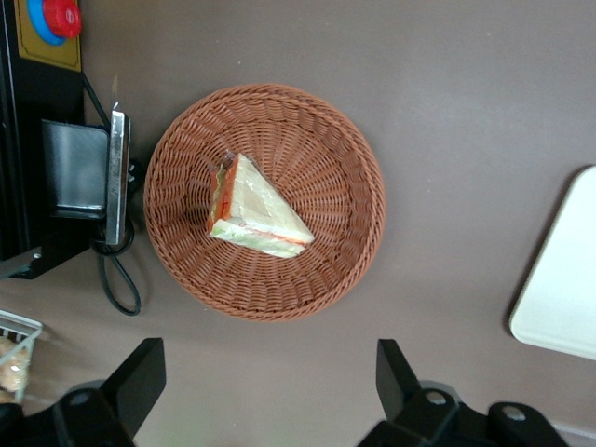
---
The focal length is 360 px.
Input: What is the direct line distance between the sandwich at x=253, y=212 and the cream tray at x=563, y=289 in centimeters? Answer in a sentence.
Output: The segment joining the sandwich at x=253, y=212 and the cream tray at x=563, y=289 has a length of 45.4 cm.
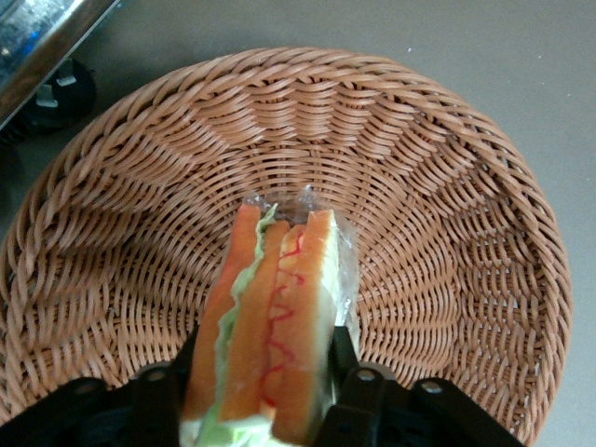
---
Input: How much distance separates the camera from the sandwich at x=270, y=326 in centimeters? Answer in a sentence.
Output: The sandwich at x=270, y=326 sits 12.8 cm from the camera.
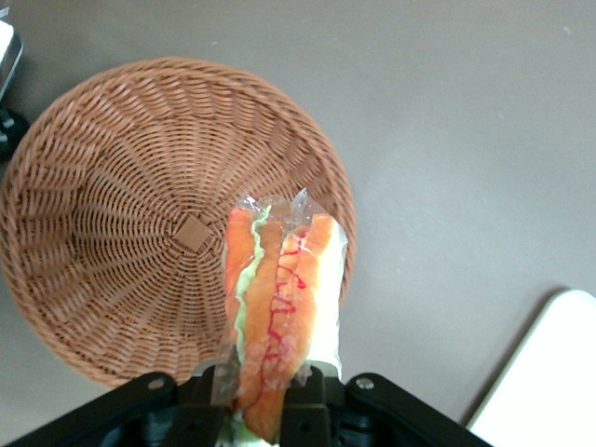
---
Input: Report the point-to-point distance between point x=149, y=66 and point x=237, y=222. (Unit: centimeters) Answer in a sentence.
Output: The distance from point x=149, y=66 to point x=237, y=222 is 17.5 cm.
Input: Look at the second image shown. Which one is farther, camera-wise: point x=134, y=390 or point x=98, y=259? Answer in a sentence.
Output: For point x=134, y=390 versus point x=98, y=259, the deeper object is point x=98, y=259.
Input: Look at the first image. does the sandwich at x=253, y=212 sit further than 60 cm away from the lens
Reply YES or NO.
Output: NO.
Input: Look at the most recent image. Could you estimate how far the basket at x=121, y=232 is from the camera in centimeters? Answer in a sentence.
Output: The basket at x=121, y=232 lies at roughly 33.0 cm from the camera.
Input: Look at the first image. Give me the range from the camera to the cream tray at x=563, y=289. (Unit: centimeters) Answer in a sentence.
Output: In camera coordinates, the cream tray at x=563, y=289 has a depth of 50.9 cm.
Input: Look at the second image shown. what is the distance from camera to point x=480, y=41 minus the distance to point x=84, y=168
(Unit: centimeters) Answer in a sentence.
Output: Relative to point x=84, y=168, point x=480, y=41 is further back by 7.0 cm.
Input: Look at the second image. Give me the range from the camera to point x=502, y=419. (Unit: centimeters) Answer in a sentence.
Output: The range from the camera to point x=502, y=419 is 21.1 cm.
